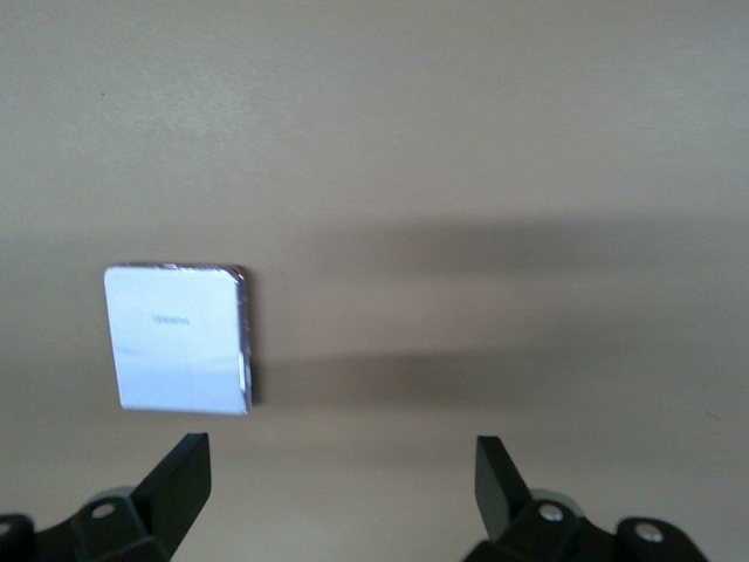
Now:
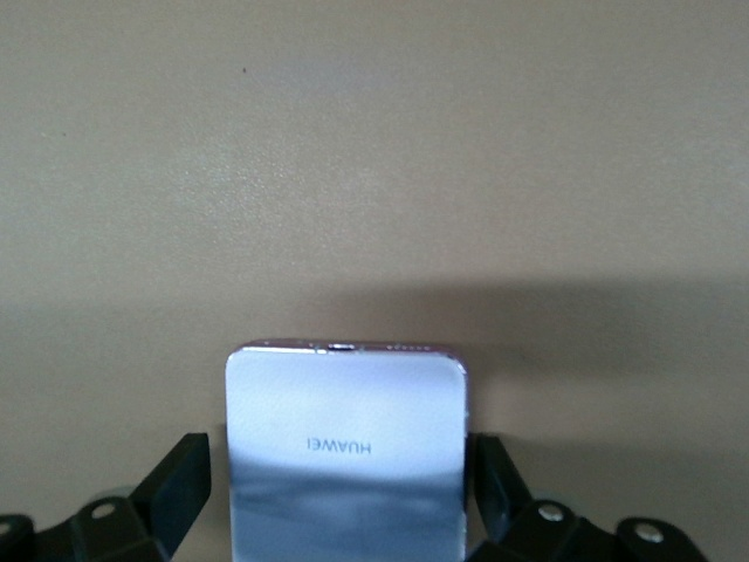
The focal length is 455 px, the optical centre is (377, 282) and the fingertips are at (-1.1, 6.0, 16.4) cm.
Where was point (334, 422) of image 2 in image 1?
[168, 308]
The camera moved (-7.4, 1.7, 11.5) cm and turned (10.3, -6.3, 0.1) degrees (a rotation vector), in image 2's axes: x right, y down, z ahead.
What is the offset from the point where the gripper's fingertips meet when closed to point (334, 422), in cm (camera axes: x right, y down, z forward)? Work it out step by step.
Same point in image 1: (168, 308)
Lens distortion: small
Corrected for the turn = (168, 308) rotated by (-10.3, 6.3, -0.1) degrees = (222, 389)
Shift in x = 222 − 334 = -112 px
Pixels from centre = 222 − 377 = -155 px
Depth = (focal length × move right − pixels from centre × move ahead) ÷ shift = (455 × (-7.4) − (-155) × 11.5) ÷ (-112) = (-3367 − (-1782.5)) ÷ (-112) = -1584.5 ÷ (-112) = 14.1 cm
Right of the camera = (x − centre x) × depth ÷ focal length = (334 − 377) × 14.1 ÷ 455 = -1.3 cm
Down from the camera = (y − centre y) × depth ÷ focal length = (422 − 282) × 14.1 ÷ 455 = 4.3 cm
Offset = (right, down, depth) − fingertips = (-1.3, 4.3, 14.1) − (-1.1, 6.0, 16.4) = (-0.2, -1.7, -2.3) cm
Between the fingers? no
